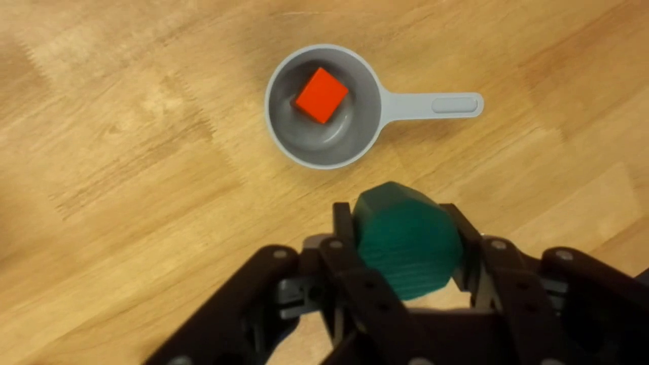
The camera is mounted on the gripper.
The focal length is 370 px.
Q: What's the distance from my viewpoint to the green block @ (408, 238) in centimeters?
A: 13.4 cm
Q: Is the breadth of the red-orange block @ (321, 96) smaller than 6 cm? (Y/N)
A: Y
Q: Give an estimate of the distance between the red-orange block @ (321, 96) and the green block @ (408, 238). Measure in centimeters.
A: 17.2 cm
